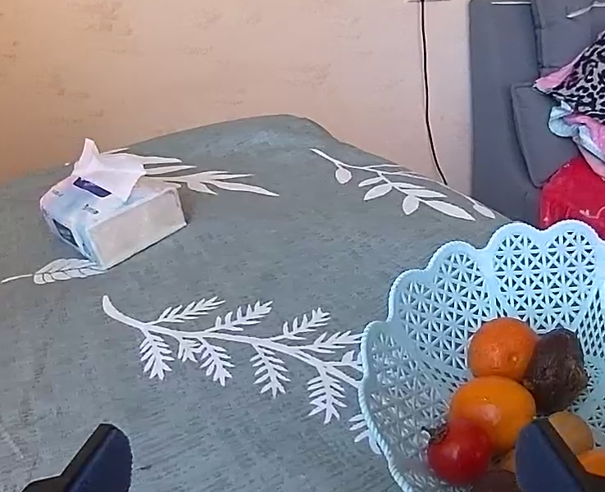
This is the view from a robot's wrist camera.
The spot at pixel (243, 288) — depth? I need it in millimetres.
361 mm
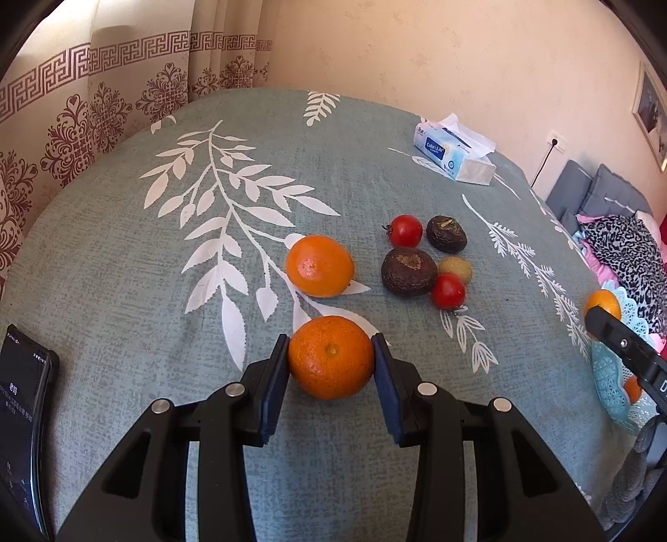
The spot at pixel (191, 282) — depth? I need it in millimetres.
148 mm
